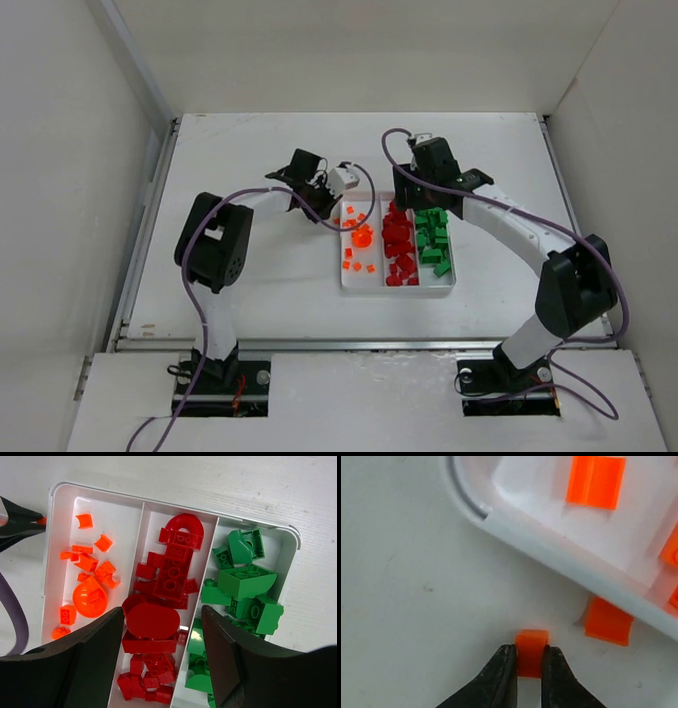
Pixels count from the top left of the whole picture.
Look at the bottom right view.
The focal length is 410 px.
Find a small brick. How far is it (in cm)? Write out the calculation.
Location: (532, 639)
Opposite edges: (531, 630), (531, 678)
Apparent size = 678 - 630 = 48 px
Real size ≈ 1.8 cm
Distance = focal length * real size / apparent size = 410 * 1.8 / 48 = 15.4 cm
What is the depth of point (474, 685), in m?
0.104
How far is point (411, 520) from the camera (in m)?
0.141
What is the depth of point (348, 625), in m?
0.151
